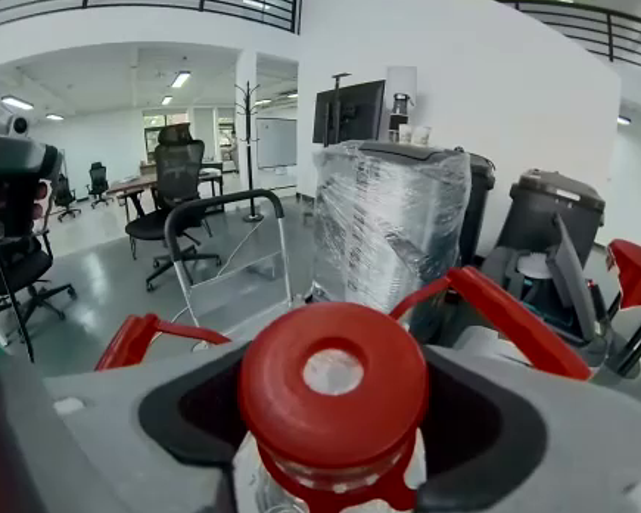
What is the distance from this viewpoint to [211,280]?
0.860 m

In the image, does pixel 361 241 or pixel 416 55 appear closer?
pixel 361 241

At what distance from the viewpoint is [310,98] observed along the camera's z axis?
289.5 centimetres

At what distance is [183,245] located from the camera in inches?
80.66

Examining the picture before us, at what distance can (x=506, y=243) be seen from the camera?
1.113 m

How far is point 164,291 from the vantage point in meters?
1.583

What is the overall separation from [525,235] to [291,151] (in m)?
3.899

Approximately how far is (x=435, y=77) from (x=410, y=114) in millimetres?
452

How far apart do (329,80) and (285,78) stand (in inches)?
99.22

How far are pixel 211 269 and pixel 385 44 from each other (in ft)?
9.729

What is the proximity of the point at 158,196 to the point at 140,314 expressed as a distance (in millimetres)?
995

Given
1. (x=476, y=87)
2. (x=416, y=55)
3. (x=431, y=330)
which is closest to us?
(x=431, y=330)

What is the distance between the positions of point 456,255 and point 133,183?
8.613ft

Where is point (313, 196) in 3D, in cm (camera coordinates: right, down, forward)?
(-12.9, -99.2, 361.4)

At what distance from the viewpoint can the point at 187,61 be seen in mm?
2784

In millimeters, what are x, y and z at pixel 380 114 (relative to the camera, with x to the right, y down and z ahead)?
(577, -1375, 1852)

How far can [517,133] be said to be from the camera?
130.0 centimetres

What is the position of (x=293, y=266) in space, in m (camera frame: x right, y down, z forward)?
(-0.240, 0.089, 2.009)

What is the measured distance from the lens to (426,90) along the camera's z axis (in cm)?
171.6

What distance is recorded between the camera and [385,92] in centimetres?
170.3

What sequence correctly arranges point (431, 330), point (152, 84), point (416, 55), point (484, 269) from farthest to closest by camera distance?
1. point (152, 84)
2. point (416, 55)
3. point (431, 330)
4. point (484, 269)

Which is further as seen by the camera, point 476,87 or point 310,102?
point 310,102

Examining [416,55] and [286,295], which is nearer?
[286,295]
